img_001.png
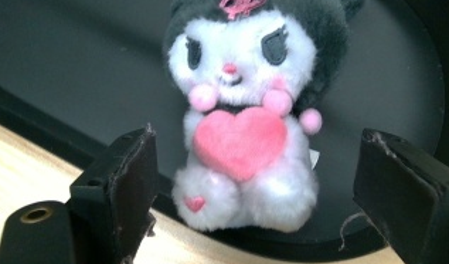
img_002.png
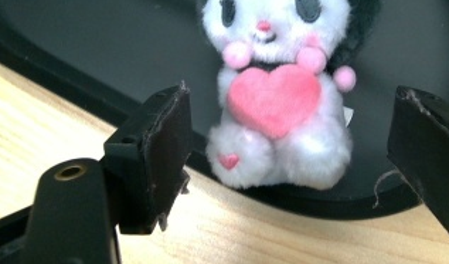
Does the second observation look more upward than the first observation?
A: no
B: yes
A: no
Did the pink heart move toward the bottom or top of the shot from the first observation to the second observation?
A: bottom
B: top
B: top
